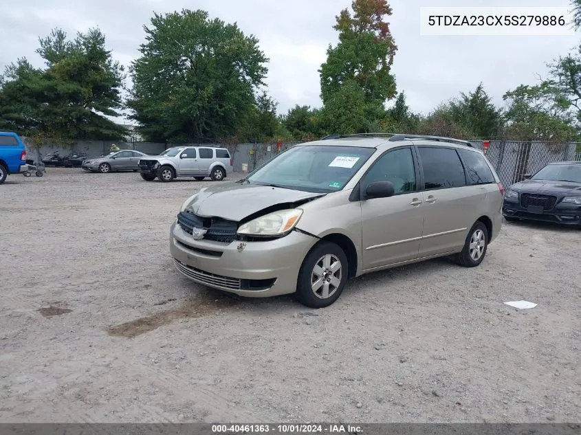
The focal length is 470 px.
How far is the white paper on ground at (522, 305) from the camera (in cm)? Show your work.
Endpoints: (507, 305), (535, 303)
Physical size: about 32.3 cm
Size in the image = sqrt((535 - 507)^2 + (305 - 303)^2) = 28 px
Distance = focal length * physical size / size in the image = 470 * 32.3 / 28 = 542.2 cm
